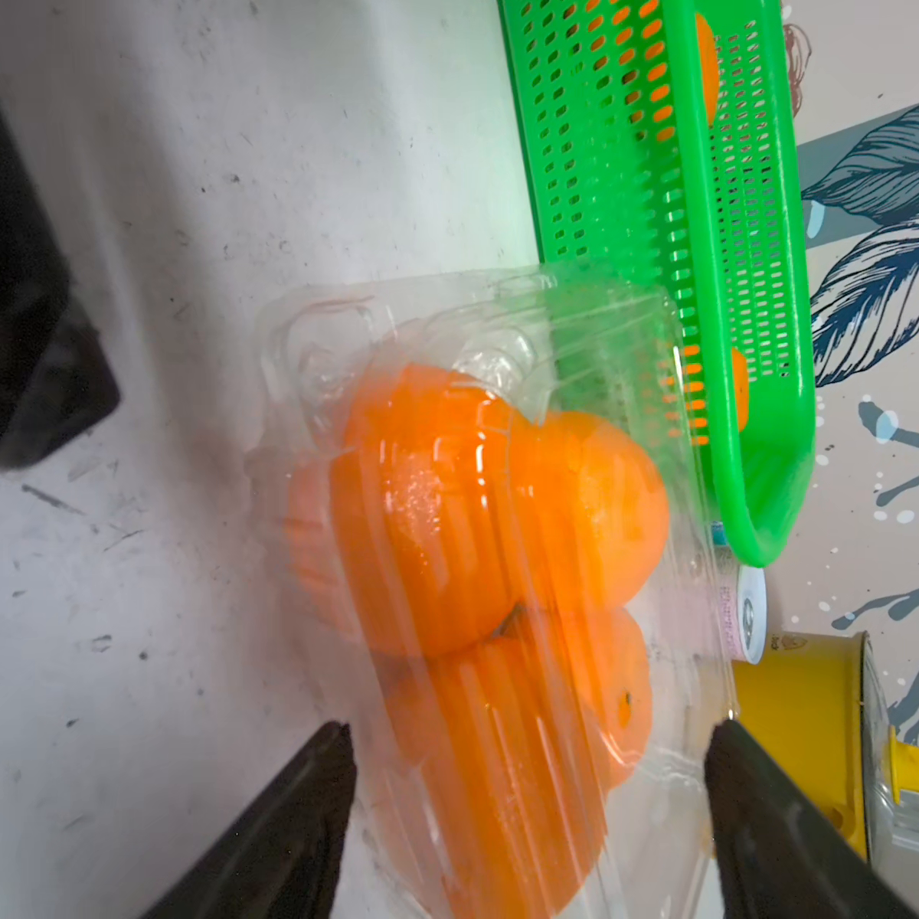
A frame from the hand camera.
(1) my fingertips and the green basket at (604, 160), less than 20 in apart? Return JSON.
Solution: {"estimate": true}
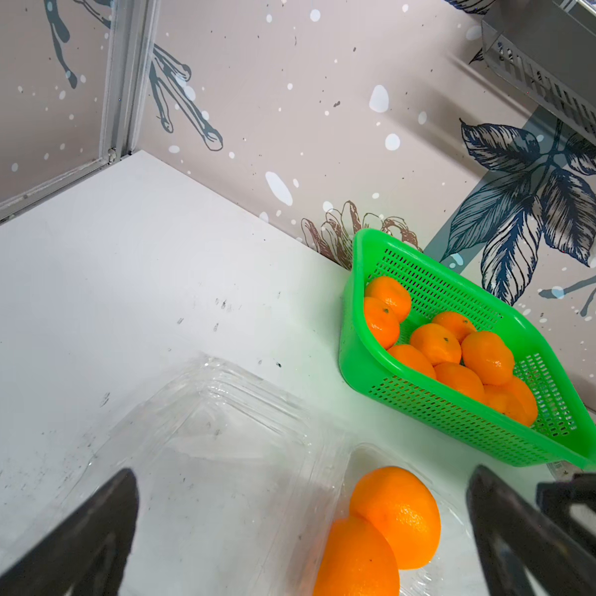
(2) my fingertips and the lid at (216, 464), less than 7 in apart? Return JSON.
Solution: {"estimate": false}
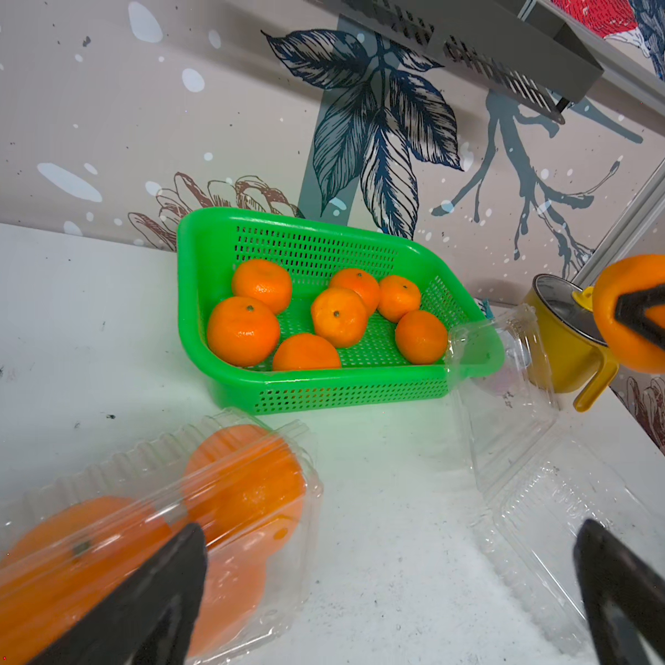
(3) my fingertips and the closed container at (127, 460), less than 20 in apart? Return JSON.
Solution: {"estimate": true}
